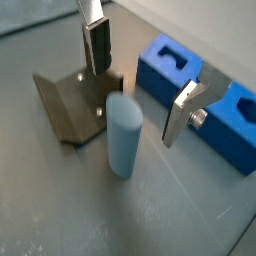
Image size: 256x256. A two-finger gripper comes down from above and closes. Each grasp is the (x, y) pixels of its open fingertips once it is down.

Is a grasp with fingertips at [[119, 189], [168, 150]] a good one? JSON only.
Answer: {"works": false, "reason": "misses"}

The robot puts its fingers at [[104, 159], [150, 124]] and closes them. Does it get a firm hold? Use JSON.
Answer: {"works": true}

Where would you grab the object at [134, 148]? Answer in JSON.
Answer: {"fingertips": [[97, 118], [148, 149]]}

